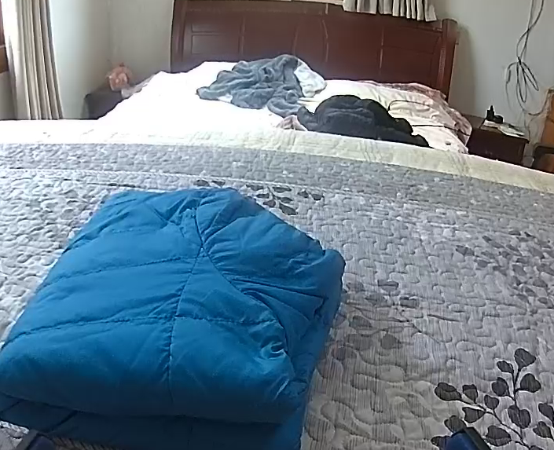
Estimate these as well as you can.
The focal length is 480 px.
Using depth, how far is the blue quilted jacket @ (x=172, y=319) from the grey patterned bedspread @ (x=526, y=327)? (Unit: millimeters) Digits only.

380

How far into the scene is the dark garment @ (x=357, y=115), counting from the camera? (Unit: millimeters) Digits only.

1144

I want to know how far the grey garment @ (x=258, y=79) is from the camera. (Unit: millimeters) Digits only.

2622

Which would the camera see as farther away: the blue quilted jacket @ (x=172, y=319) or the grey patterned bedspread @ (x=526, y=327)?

grey patterned bedspread

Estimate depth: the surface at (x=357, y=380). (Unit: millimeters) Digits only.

391

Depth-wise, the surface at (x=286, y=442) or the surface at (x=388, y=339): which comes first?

surface at (x=286, y=442)

